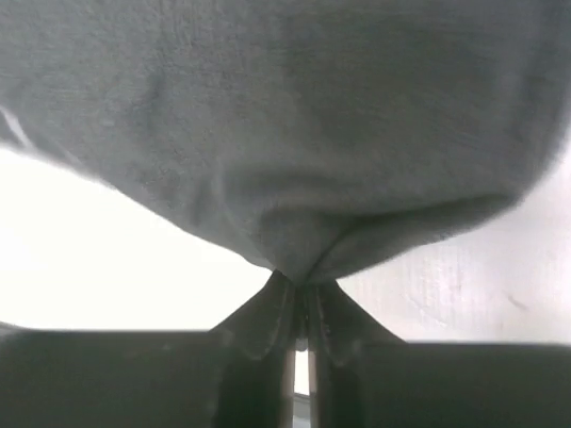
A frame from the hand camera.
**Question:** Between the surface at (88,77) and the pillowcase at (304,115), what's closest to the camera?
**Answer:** The pillowcase at (304,115).

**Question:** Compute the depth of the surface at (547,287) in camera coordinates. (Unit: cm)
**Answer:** Approx. 19.4 cm.

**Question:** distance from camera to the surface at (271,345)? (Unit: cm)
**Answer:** Approx. 7.0 cm.

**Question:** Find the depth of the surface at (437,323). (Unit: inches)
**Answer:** Approx. 8.9 in.

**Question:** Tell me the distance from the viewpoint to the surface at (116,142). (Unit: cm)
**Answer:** Approx. 25.6 cm.

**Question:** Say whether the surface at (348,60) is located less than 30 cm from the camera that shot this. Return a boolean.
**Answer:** True

